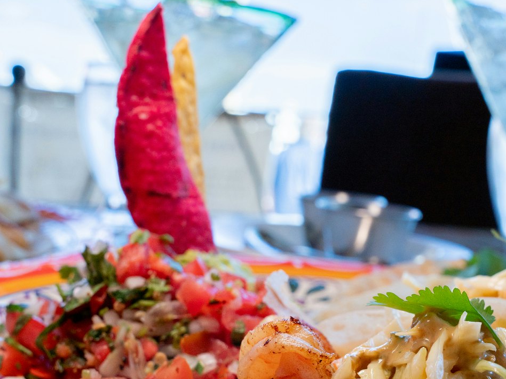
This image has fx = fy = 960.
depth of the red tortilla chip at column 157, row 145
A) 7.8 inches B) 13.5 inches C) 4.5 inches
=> B)
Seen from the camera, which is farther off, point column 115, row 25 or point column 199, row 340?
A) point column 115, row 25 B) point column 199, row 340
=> A)
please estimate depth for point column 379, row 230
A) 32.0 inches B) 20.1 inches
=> B)
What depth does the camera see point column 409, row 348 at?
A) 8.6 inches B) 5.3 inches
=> A)
